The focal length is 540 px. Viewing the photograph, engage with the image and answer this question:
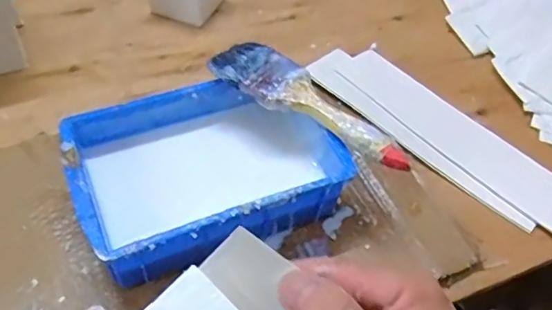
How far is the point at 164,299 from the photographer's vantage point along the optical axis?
0.278 m

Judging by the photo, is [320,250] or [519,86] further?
[519,86]

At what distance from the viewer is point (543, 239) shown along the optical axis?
45.9cm

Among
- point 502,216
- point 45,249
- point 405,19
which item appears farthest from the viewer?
point 405,19

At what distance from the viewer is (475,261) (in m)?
0.435

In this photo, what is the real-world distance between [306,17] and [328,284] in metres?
0.423

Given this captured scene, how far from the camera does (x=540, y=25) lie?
1.991ft

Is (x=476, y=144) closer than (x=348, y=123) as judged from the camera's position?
No

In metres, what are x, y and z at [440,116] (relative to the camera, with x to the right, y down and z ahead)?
(0.163, -0.038, 0.534)

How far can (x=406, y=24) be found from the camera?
637 millimetres

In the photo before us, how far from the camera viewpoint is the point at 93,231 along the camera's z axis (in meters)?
0.361

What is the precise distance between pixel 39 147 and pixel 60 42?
0.521 ft

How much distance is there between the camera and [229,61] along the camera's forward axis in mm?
451

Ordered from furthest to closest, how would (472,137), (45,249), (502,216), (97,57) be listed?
(97,57), (472,137), (502,216), (45,249)

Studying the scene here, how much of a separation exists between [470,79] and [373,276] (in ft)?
1.175

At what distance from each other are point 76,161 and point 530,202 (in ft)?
1.251

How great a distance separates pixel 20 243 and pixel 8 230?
0.055 ft

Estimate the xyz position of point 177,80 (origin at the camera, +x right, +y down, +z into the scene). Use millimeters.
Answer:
(-102, -77, 557)

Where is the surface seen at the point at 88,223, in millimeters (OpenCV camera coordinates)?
(-126, 46, 363)

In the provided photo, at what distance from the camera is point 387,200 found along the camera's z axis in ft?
1.542

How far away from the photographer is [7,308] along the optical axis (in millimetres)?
390

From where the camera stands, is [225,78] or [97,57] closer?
[225,78]

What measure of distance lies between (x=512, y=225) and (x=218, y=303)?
0.298 m
